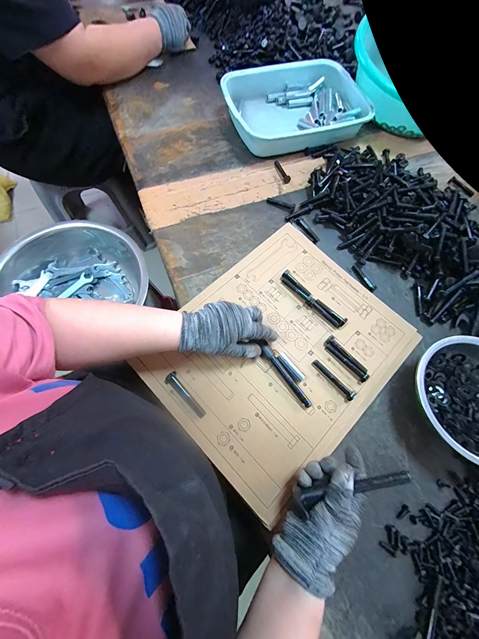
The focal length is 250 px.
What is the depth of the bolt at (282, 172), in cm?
55.0
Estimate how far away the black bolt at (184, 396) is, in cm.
35.7
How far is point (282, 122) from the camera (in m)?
0.574
